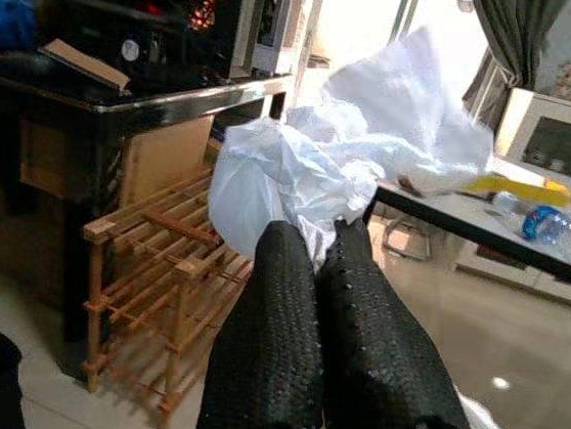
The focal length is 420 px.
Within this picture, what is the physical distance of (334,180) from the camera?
0.102m

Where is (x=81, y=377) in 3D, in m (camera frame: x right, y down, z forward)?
(-0.482, 0.383, 0.966)

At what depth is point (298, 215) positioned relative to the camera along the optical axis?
98 millimetres

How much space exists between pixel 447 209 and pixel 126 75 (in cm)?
74.8

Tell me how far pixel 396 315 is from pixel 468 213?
1.902ft

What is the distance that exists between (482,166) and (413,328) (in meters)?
0.060

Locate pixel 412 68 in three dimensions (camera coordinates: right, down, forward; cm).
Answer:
(3.5, -4.0, 11.2)

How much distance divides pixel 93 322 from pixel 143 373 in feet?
0.773

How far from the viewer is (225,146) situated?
115 mm

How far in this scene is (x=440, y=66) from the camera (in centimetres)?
11.1

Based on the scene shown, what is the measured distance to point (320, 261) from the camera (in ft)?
0.277

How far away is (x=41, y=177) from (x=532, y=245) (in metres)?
0.951

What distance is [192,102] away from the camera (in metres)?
1.005

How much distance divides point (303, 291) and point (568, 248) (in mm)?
585

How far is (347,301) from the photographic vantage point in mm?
66

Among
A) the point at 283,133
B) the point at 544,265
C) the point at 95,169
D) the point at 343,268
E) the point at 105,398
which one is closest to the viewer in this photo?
the point at 343,268

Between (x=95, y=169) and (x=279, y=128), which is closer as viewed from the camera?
(x=279, y=128)

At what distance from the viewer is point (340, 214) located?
9.8 cm

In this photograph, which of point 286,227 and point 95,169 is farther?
point 95,169

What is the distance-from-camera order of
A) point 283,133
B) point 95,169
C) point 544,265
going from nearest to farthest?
point 283,133 < point 544,265 < point 95,169

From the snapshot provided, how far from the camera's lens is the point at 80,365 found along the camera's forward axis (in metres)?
0.954

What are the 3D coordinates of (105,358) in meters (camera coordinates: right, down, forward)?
(-0.412, 0.330, 0.941)

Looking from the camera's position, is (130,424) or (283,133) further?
(130,424)
